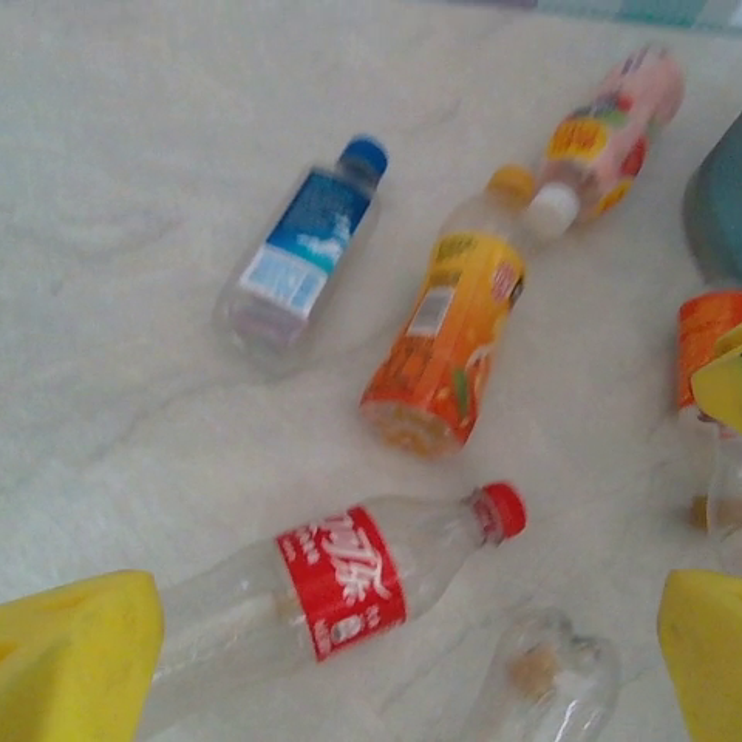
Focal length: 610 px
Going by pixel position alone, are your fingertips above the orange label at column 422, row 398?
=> No
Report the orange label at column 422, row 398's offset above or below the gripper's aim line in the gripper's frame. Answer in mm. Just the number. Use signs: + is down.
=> 75
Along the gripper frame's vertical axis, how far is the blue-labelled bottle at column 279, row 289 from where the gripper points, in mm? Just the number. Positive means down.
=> 31
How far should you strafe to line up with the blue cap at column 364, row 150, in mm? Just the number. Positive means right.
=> -27
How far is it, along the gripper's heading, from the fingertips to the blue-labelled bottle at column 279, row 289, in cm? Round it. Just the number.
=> 25
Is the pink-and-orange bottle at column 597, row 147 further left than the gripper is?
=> No
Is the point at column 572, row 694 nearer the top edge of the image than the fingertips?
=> No
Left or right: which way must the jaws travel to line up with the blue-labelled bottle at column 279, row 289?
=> left
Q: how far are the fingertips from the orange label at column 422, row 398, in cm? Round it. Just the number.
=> 22
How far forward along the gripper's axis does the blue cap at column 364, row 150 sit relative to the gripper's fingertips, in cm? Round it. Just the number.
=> 35
